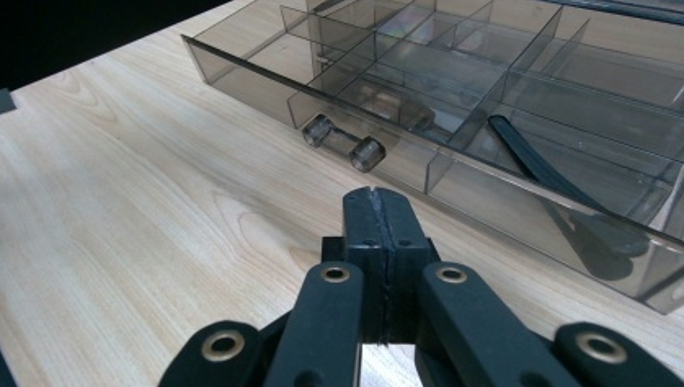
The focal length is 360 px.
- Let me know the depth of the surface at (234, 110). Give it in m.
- roughly 0.298 metres
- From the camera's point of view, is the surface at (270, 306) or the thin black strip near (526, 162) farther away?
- the surface at (270, 306)
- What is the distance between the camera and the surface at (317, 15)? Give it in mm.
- roughly 245 millimetres
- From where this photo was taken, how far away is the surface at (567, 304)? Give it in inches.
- roughly 6.7 inches
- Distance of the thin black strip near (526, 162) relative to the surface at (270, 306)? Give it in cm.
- roughly 13.4 centimetres
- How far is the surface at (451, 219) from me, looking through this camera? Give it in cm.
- roughly 20.9 centimetres
